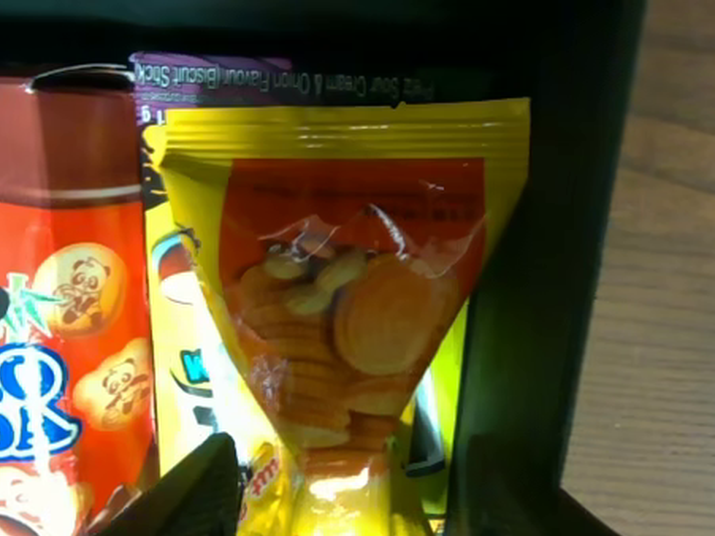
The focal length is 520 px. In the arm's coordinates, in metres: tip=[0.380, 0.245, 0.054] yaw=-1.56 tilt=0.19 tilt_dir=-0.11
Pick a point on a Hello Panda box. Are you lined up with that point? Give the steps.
Hello Panda box: at (0, 449)
Going straight down, the gripper lands at: (346, 472)
Offset right in the picture ~ -0.076 m
Offset up in the picture ~ -0.006 m, ignoring height (the point only appears above the landing spot because of the viewpoint)
Picture right, in the arm's axes = (cos(yaw), sin(yaw)) = (cos(-1.56), sin(-1.56)) = (0.011, -1.000)
Picture up, in the arm's axes = (-sin(yaw), cos(yaw)) = (1.000, 0.011)
Move = offset right * picture right + offset up * picture up = -0.076 * (0.011, -1.000) + (-0.006) * (1.000, 0.011) = (-0.007, 0.076) m
New position = tip + move = (0.380, 0.245) + (-0.007, 0.076) = (0.373, 0.321) m
Distance to move = sqrt((-0.007)**2 + 0.076**2) = 0.076 m
Lined up (within 0.02 m)? 0.076 >= 0.02, so no
